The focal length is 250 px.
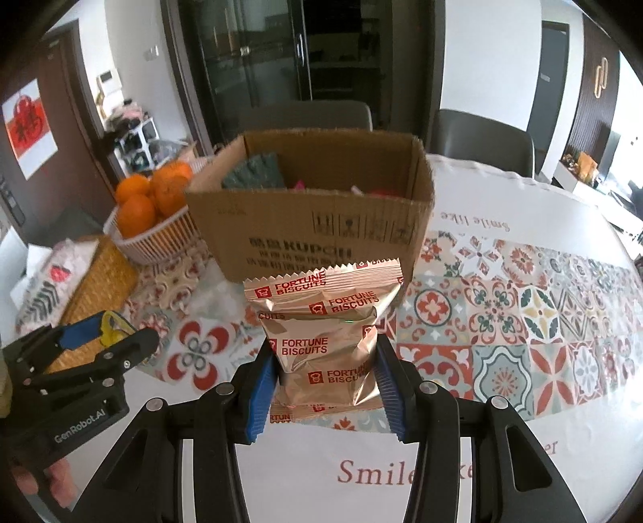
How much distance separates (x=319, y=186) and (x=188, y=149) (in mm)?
1561

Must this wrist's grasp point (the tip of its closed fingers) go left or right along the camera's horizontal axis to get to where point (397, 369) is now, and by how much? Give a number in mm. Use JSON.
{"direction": "right", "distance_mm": 25}

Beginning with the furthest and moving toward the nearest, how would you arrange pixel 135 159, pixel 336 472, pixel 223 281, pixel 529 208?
pixel 135 159
pixel 529 208
pixel 223 281
pixel 336 472

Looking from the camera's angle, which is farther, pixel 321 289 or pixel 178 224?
pixel 178 224

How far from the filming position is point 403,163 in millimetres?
276

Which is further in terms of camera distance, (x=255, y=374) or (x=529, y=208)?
(x=529, y=208)

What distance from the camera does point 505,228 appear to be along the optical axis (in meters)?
0.361

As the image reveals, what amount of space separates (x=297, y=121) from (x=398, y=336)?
56.9cm

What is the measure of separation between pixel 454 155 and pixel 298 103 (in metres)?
0.441

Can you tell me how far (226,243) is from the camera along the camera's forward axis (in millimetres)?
252

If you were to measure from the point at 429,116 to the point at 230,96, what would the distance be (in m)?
1.228

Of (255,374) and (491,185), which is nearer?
(255,374)

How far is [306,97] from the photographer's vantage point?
3.861ft

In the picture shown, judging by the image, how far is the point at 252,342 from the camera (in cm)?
27.1

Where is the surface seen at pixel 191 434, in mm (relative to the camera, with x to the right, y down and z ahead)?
(-44, 52, 61)

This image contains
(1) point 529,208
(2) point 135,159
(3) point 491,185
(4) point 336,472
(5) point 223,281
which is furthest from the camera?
(2) point 135,159

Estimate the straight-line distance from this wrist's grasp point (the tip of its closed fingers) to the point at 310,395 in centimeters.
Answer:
3.3

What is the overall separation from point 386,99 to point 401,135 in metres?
1.399

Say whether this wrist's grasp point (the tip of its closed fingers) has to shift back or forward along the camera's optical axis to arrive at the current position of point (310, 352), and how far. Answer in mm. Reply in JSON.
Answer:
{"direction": "back", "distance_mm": 34}

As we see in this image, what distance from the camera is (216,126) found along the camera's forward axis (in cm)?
136.9

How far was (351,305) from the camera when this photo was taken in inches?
3.80

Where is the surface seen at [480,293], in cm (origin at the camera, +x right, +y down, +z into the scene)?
(20.9, 2.1, 28.8)

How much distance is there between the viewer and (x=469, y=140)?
0.529 meters

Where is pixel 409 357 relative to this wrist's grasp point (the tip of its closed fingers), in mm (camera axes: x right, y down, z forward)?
(90, 51, 119)

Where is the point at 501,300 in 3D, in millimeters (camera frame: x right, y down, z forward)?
(242, 32, 277)

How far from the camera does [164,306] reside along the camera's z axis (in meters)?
0.308

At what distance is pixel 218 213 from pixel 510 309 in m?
0.372
